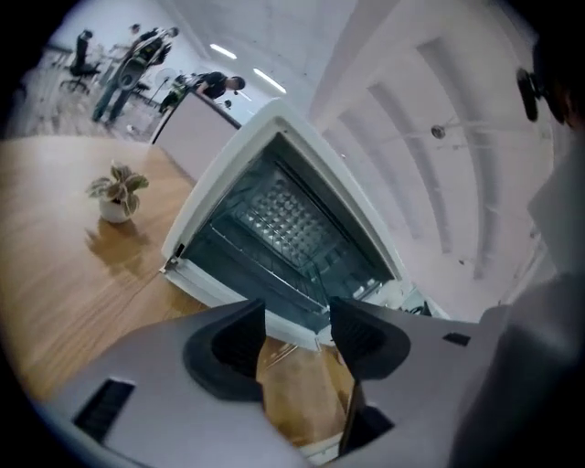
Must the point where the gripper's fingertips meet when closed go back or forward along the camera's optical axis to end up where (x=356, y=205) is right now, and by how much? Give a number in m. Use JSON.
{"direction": "forward", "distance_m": 0.046}

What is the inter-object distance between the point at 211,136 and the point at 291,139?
0.427 meters

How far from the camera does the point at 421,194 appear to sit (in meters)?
2.896

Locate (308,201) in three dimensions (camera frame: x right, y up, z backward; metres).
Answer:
(0.038, 0.087, -0.399)

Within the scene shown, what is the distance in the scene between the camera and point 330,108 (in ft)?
5.892

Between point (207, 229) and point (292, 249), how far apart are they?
30.2 cm

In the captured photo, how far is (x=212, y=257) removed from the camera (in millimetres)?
197

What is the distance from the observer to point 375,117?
2308 mm

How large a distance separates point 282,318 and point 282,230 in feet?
0.829

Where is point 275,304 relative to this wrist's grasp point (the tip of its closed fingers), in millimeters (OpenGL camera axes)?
(-47, -91, -139)

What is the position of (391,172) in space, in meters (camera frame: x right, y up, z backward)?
(2.750, 1.689, -3.306)

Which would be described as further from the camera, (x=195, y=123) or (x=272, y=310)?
(x=195, y=123)

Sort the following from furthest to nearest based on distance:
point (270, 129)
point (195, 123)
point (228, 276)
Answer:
point (195, 123) → point (228, 276) → point (270, 129)

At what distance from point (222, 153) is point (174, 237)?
120mm

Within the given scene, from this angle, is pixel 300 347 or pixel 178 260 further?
pixel 300 347

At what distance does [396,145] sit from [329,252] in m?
3.701

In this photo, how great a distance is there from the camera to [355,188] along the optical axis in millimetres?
147

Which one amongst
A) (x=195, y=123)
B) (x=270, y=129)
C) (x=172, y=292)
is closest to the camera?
(x=270, y=129)

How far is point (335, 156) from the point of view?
131 mm

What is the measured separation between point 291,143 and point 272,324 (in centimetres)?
27.0

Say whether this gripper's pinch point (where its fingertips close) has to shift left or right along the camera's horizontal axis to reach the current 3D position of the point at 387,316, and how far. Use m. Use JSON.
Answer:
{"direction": "right", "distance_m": 0.035}

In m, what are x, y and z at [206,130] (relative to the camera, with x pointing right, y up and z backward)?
(-0.303, 0.342, -0.355)

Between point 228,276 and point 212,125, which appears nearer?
point 228,276

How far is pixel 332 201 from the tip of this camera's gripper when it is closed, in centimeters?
12.9

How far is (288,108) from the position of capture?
10.8 cm

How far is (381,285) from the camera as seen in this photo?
245mm

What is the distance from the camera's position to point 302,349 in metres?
0.244
